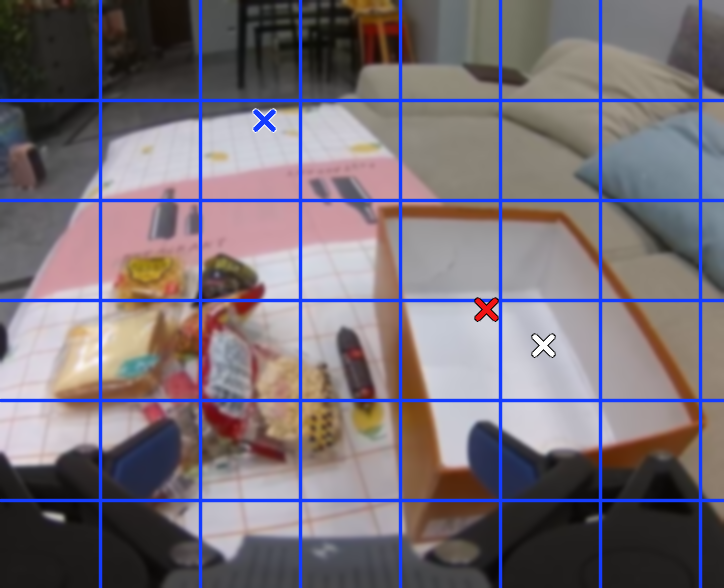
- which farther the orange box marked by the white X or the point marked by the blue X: The point marked by the blue X.
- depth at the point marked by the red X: 49.4 cm.
